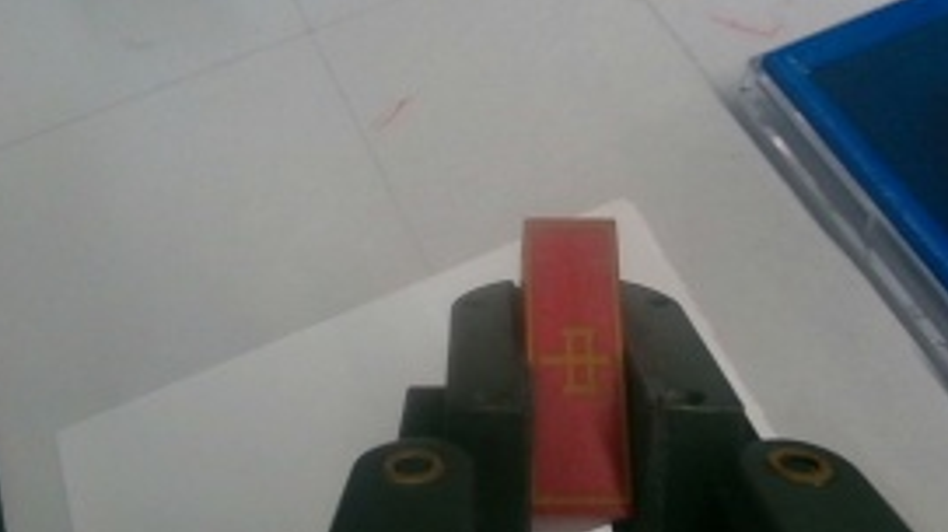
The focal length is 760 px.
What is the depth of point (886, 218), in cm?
16.9
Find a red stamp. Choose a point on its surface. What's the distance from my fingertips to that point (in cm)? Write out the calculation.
Where the fingertips would meet: pixel (552, 348), depth ≈ 11.2 cm
Red stamp: pixel (575, 362), depth ≈ 8.8 cm
Ahead = object depth − fingertip depth = 8.8 − 11.2 = -2.4 cm
Right of the fingertips ≈ 0.1 cm
Down from the fingertips ≈ 0.0 cm
Total distance = √(ahead² + right² + down²) = √((-2.4)² + 0.1² + 0.0²) = 2.4 cm
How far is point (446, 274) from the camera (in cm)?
18.5
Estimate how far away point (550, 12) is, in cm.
22.0
